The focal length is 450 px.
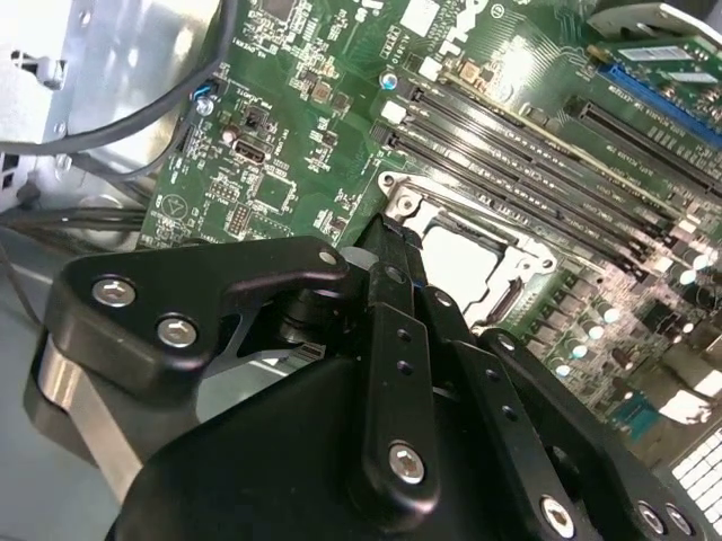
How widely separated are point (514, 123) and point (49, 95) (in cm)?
17.5

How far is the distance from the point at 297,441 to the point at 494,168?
0.572ft

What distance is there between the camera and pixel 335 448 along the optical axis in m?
0.071

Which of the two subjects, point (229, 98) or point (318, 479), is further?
point (229, 98)

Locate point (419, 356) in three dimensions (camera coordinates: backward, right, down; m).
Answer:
(-0.091, 0.012, 0.018)

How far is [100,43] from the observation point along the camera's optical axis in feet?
0.651

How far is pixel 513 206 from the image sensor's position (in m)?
0.219

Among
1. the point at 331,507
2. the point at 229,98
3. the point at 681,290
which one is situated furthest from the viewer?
the point at 681,290

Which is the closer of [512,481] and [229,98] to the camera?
[512,481]

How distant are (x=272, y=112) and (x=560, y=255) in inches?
6.28

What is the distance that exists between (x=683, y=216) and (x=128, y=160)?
0.265 m

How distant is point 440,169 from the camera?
0.210 metres

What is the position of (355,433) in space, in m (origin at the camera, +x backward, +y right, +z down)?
(-0.070, -0.001, 0.026)

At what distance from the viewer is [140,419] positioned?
0.066 meters

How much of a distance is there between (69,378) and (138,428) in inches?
0.64

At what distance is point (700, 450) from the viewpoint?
0.237 meters

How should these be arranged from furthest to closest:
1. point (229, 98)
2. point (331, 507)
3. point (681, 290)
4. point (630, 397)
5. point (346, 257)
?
point (630, 397) → point (681, 290) → point (229, 98) → point (346, 257) → point (331, 507)

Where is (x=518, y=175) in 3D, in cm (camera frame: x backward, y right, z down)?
(-21.0, 7.5, -4.3)

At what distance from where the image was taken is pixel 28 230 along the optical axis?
23.4cm

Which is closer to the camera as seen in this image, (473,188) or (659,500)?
(659,500)

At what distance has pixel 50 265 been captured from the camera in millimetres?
234

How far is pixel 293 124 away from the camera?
0.662 feet

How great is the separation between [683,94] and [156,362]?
20.2cm
